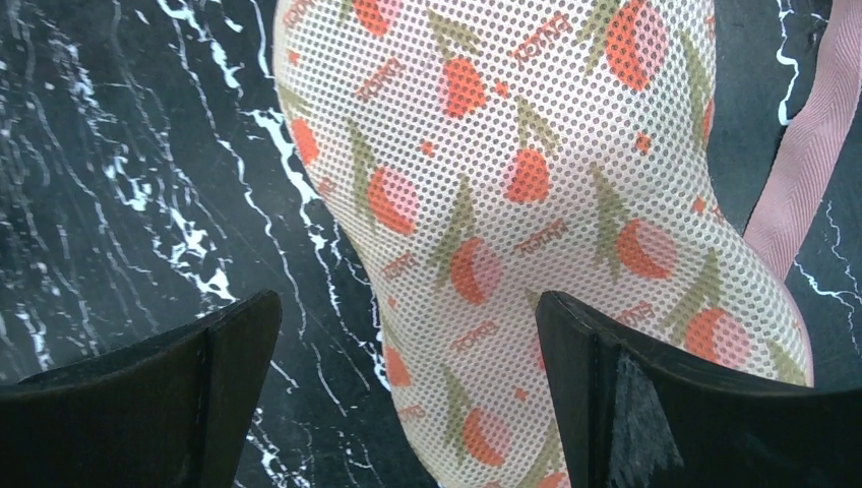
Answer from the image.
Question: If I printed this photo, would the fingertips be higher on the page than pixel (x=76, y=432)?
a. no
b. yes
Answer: b

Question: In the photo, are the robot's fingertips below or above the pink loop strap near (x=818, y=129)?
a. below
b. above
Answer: a

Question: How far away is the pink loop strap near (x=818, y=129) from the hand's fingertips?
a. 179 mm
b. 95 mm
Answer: a

